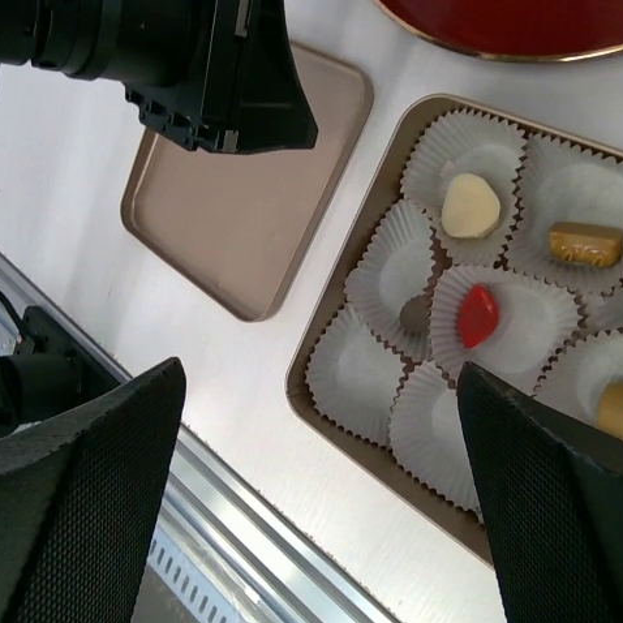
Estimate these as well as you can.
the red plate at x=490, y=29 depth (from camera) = 27.5 cm
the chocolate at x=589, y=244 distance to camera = 23.7 cm
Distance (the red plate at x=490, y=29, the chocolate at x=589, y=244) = 13.2 cm
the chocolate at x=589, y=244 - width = 1.9 cm
